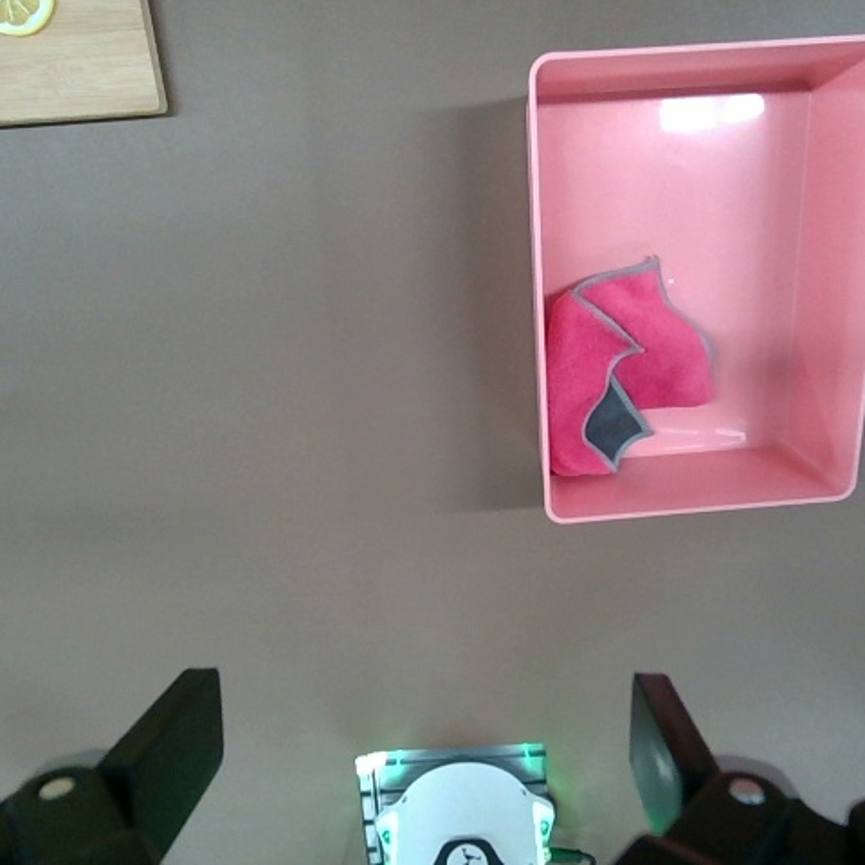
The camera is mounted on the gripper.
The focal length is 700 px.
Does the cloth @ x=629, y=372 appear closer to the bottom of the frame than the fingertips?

No.

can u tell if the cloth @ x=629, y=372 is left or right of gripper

Right, as far as I can tell.

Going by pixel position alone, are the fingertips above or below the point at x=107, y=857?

The fingertips appear above the point at x=107, y=857 in the picture.

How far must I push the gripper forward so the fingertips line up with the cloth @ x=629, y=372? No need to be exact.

16 inches or so.

